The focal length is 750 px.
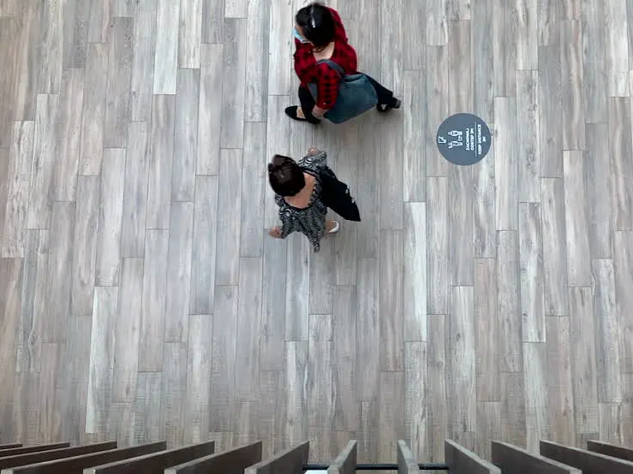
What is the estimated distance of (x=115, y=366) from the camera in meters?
4.13

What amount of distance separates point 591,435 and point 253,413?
1764 mm

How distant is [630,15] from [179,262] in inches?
116

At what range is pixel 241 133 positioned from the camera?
4.30 meters

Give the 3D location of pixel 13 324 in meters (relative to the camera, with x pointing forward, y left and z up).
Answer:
(4.22, 1.59, -0.46)

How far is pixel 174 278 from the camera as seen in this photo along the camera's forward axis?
4184 millimetres

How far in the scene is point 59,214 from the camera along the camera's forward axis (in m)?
4.32

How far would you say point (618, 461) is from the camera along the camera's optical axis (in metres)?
1.67

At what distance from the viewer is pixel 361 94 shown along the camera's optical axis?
392 centimetres

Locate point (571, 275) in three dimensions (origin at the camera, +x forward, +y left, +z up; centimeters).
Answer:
(398, -139, -21)

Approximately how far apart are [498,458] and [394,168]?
6.52 feet

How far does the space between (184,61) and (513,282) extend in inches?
89.0

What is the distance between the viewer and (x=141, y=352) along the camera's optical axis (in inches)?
162

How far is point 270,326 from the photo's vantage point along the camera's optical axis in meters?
4.08

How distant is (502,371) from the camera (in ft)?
12.8

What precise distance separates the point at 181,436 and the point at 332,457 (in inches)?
31.5

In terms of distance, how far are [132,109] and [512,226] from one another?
2.25 meters

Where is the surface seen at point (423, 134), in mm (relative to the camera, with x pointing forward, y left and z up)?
(4203, -607, 579)
